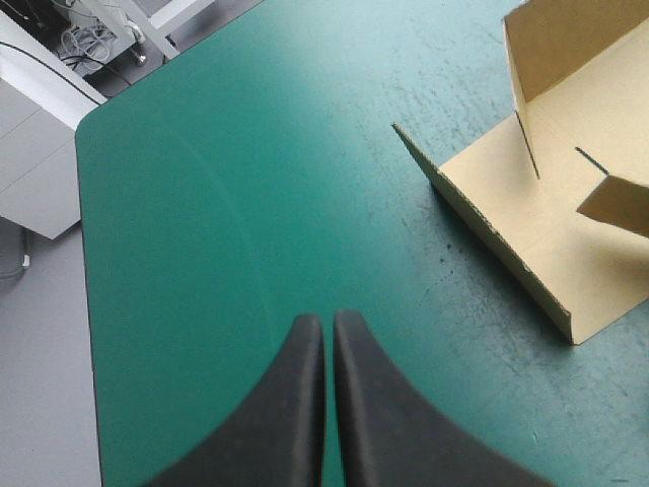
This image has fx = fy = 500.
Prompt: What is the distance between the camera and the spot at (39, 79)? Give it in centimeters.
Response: 156.8 centimeters

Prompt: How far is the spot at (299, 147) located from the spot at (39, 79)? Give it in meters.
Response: 1.391 meters

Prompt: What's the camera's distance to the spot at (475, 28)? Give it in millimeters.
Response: 498 millimeters

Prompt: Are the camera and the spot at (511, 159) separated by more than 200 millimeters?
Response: yes

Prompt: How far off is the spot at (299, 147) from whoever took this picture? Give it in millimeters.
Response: 524 millimeters

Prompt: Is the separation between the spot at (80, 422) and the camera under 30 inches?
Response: no

